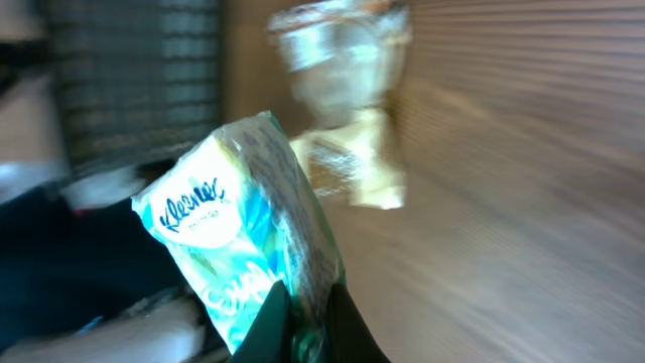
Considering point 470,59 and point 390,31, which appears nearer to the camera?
point 470,59

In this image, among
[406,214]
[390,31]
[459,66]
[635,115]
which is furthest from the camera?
[406,214]

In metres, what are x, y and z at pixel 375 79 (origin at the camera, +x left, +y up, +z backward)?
(-0.052, 0.094, -0.304)

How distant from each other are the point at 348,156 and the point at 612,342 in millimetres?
240

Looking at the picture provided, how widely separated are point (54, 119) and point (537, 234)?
0.574 metres

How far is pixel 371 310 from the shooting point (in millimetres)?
401

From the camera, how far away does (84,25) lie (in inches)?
16.65

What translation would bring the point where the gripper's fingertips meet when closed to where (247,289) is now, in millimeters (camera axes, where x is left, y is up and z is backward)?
(21, 3, 0)

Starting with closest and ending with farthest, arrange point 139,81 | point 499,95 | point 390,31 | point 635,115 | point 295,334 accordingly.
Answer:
1. point 295,334
2. point 635,115
3. point 499,95
4. point 390,31
5. point 139,81

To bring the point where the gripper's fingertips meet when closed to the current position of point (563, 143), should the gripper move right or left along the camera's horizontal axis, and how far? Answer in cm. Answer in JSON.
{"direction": "right", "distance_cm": 16.7}

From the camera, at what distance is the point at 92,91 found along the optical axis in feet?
1.501

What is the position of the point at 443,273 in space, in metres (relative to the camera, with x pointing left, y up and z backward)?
(-0.119, -0.090, -0.312)

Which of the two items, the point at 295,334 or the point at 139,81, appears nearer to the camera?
the point at 295,334

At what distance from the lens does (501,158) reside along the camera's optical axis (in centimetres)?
25.4

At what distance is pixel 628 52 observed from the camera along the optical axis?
0.189m

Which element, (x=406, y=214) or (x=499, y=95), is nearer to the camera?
(x=499, y=95)

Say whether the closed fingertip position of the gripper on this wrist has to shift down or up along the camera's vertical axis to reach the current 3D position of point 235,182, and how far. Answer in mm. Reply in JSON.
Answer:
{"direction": "up", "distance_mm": 34}

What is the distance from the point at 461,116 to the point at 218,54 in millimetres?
446

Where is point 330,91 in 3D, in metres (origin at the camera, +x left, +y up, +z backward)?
(-0.012, 0.098, -0.363)

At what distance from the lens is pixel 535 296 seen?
0.819ft

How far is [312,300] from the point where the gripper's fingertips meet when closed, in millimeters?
12

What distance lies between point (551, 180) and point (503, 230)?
0.176ft

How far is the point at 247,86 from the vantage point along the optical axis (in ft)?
1.840

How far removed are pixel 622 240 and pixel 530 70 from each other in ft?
0.412

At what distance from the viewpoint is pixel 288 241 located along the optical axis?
0.283 ft

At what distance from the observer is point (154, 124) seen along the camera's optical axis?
537 millimetres

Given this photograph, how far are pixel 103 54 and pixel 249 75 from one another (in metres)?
0.209
